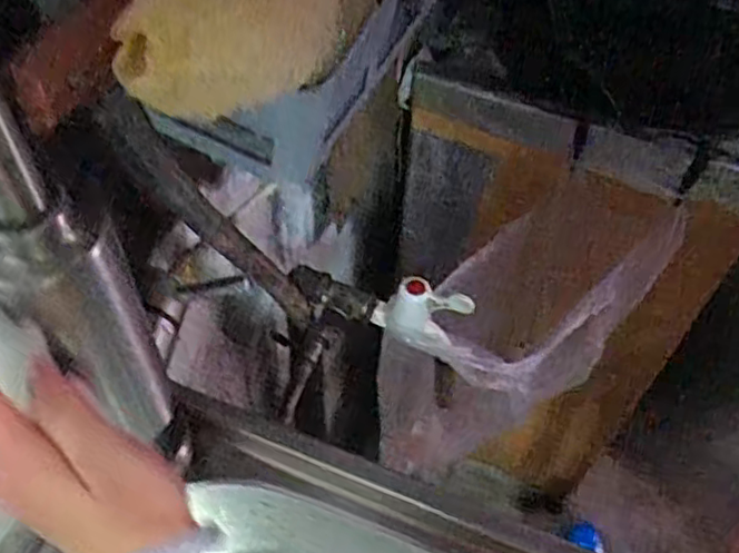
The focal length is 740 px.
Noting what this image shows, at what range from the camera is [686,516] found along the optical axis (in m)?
1.166

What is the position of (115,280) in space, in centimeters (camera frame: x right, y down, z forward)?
(-11.0, 0.2, 31.9)

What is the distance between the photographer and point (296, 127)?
326 mm

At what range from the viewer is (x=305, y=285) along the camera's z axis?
61.1cm

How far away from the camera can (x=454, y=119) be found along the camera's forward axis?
0.737 m

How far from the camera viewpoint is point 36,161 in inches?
10.41

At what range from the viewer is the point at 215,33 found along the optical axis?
236mm

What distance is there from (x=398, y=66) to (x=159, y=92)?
53.6 centimetres

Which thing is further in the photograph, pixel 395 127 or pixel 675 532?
pixel 675 532

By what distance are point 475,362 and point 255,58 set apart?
1.293 feet

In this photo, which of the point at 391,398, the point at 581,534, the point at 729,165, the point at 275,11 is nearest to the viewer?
the point at 275,11

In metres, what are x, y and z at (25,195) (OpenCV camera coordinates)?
(-0.125, -0.030, 0.267)

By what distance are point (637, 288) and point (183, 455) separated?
20.32 inches

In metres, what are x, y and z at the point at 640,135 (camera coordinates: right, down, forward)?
(0.245, -0.128, 0.663)

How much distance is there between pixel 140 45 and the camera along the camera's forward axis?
0.244 meters

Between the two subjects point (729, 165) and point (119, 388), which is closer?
point (119, 388)

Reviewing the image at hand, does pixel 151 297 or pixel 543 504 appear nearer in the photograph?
pixel 151 297

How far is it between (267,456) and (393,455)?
377 mm

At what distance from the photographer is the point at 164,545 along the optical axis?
0.959 feet

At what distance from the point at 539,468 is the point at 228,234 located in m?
0.850

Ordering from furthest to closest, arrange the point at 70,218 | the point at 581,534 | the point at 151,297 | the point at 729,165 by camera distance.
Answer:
the point at 581,534
the point at 729,165
the point at 151,297
the point at 70,218

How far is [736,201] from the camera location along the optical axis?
0.676 m

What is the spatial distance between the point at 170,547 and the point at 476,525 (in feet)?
0.630
